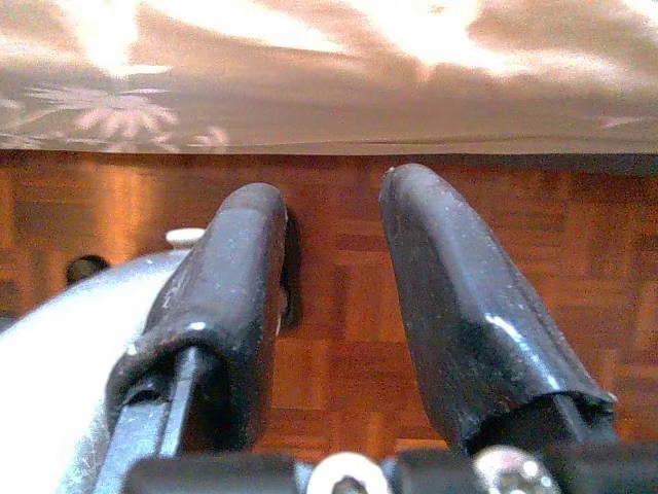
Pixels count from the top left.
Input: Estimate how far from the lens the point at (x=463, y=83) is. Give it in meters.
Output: 0.301 m, roughly.
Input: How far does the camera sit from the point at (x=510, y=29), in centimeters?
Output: Maybe 27.3 cm.
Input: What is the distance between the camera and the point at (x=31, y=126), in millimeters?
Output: It's 356 mm away.
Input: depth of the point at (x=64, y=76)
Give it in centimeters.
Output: 29.3 cm, roughly.
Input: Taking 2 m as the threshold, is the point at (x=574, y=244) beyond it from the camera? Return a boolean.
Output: False
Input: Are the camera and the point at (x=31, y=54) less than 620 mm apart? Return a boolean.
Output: True
